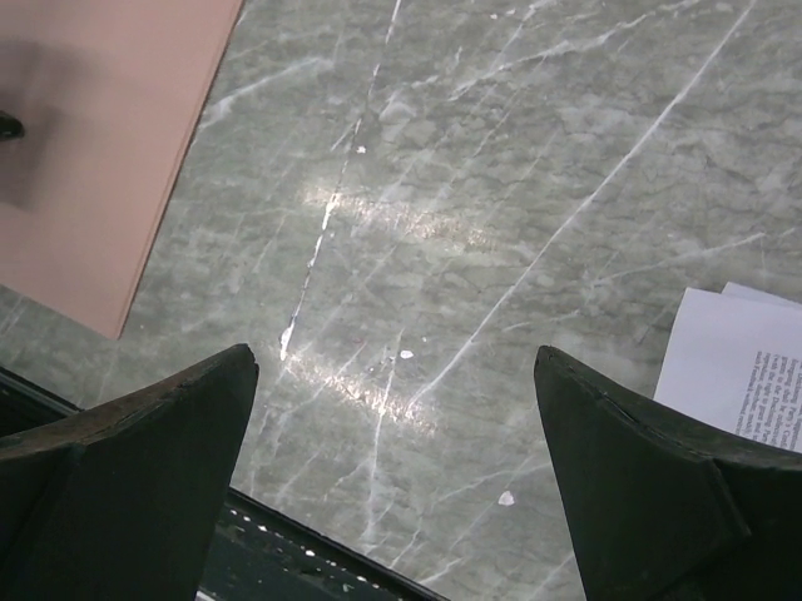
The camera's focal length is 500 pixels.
How far is it from the fingertips to the smooth folder at <107, 80>, in m? Answer in JSON.
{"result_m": 0.41}
